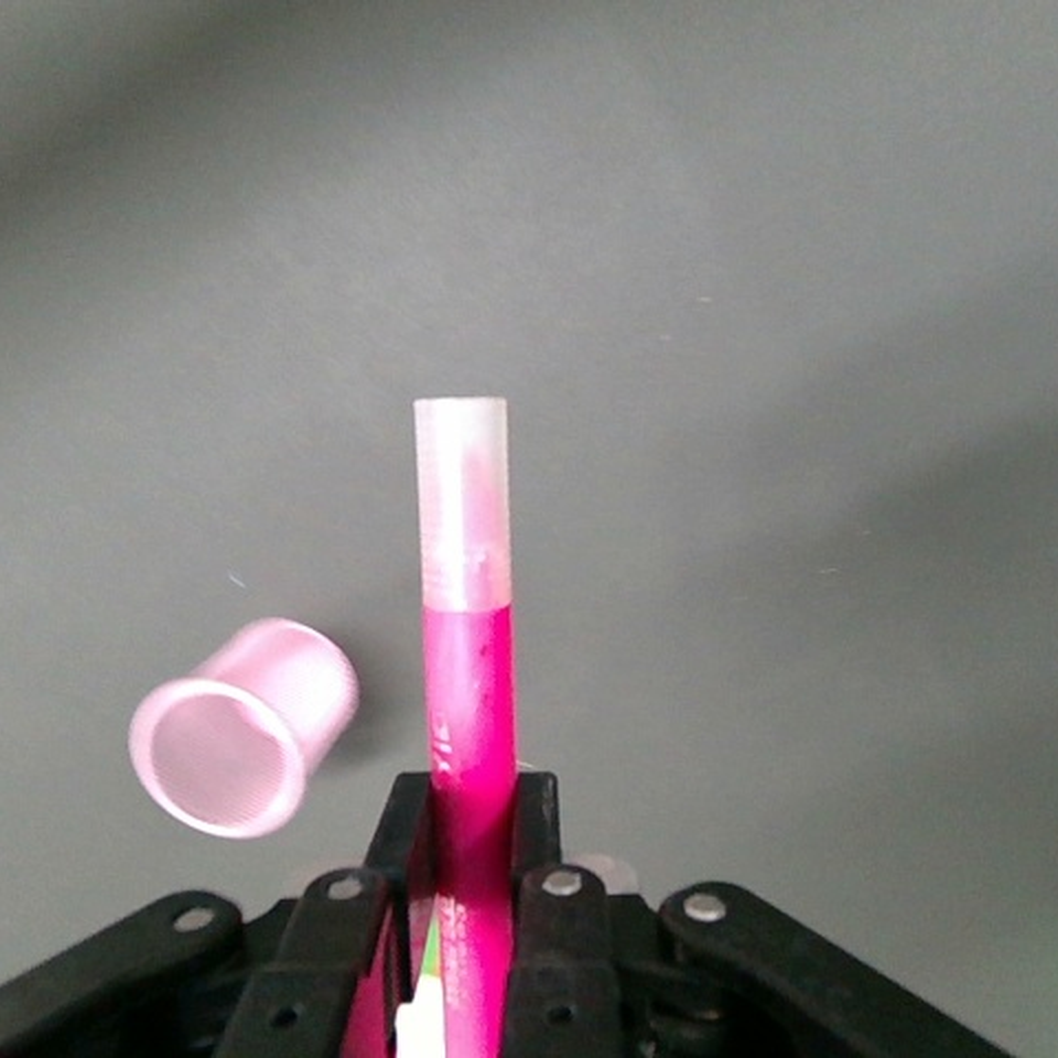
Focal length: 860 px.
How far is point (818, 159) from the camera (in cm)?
41.6
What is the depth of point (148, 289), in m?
0.478
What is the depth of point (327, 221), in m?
0.454
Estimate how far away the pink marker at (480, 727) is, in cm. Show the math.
Physical size ~ 1.5 cm
Edge pixels: (428, 729), (514, 726)
Size in the image = sqrt((514 - 428)**2 + (729 - 726)**2) = 86 px
Distance from the camera = focal length * physical size / size in the image = 860 * 1.5 / 86 = 15.0 cm
